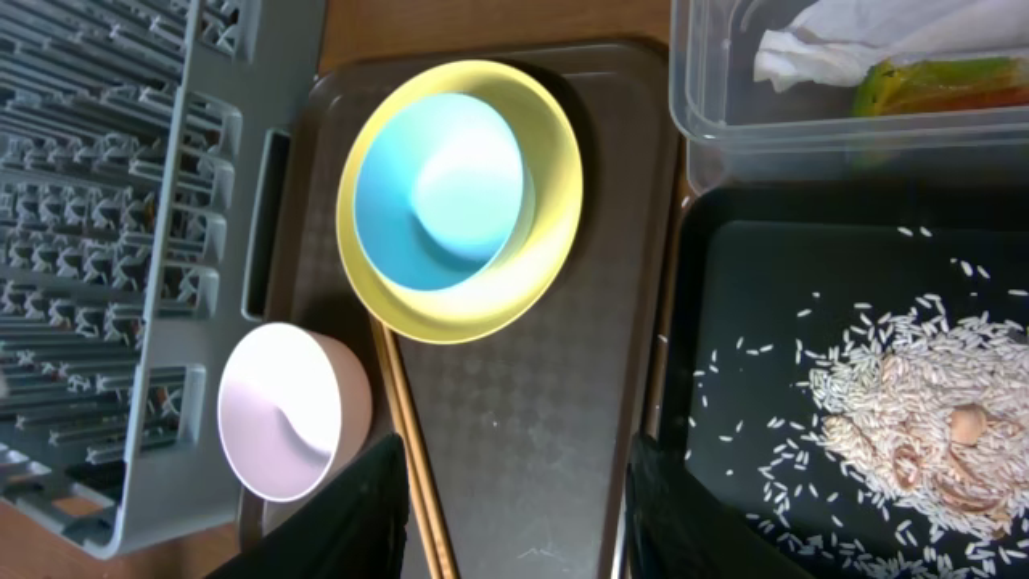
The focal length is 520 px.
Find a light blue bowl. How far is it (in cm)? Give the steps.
Pixel: (444, 201)
Edge pixels: (356, 228), (521, 155)
Apparent span = √((521 - 356)² + (228 - 155)²) = 180 px
Real span ≈ 11.5 cm
Depth = focal length × real span / apparent span = 520 × 11.5 / 180 = 33.2 cm
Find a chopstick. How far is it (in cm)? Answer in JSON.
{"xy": [397, 393], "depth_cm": 36.5}
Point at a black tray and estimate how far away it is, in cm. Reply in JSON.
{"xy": [777, 243], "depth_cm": 27.1}
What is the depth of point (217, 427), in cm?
39.2
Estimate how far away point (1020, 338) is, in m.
0.227
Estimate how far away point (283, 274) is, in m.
0.419
